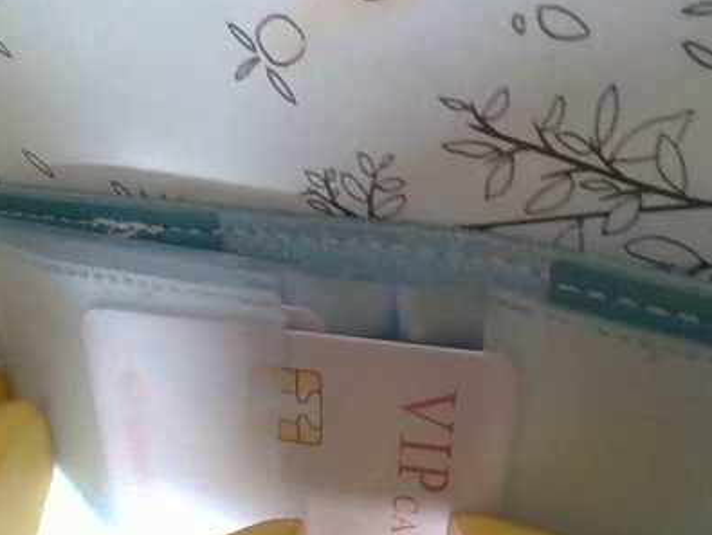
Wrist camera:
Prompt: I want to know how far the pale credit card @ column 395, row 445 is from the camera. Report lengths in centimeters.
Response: Roughly 9.3 centimeters.

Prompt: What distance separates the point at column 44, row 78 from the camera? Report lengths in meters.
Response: Its depth is about 0.095 meters.

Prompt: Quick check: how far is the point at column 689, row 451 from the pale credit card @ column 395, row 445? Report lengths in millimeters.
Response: I get 36 millimeters.

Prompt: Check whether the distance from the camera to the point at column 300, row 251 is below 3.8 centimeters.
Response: no

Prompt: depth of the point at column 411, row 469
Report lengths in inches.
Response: About 3.7 inches from the camera.

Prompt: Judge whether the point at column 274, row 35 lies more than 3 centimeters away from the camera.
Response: yes

